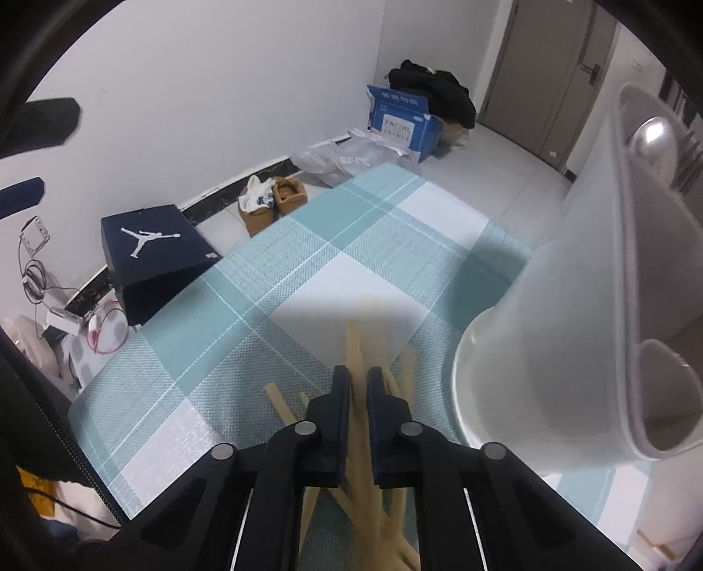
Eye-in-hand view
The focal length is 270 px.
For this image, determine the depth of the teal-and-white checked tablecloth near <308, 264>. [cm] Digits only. 16.5
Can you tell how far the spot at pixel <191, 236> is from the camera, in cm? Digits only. 53.1
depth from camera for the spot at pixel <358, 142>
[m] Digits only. 0.872
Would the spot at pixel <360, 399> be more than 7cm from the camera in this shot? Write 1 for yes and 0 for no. 1
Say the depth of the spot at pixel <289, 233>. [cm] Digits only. 17.7
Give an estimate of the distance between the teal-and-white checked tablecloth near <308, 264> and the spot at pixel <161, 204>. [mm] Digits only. 734
